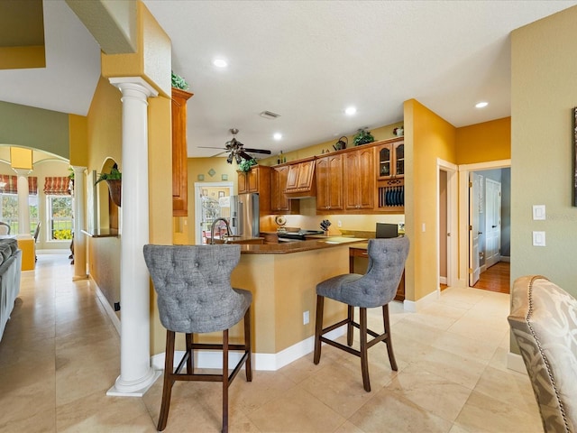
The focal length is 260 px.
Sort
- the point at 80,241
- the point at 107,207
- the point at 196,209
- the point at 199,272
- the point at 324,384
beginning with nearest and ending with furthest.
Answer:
the point at 199,272, the point at 324,384, the point at 107,207, the point at 80,241, the point at 196,209

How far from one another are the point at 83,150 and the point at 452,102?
6095 mm

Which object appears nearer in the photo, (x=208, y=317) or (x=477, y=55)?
(x=208, y=317)

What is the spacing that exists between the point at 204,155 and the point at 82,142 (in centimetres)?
264

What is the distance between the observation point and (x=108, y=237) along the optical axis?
3111 millimetres

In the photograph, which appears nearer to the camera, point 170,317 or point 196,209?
point 170,317

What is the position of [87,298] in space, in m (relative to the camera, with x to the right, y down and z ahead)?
(-3.08, 1.25, 3.97)

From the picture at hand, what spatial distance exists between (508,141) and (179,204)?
4.76 meters

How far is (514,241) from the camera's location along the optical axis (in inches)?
86.3

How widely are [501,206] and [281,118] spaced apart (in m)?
6.32

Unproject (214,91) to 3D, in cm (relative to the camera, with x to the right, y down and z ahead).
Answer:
(-91, -153, 318)

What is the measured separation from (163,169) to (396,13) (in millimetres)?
2146

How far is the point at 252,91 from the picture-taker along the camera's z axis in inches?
126

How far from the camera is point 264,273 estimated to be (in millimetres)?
2172

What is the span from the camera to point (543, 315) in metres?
0.77

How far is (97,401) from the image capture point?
1.80m

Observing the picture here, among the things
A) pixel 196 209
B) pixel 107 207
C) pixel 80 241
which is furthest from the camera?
pixel 196 209

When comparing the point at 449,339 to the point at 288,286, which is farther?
the point at 449,339

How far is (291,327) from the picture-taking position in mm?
2301

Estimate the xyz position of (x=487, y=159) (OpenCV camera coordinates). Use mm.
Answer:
(3170, -913, 4141)

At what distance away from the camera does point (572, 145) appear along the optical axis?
1932 millimetres

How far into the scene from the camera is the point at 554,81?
6.57ft

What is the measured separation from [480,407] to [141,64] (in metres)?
3.33
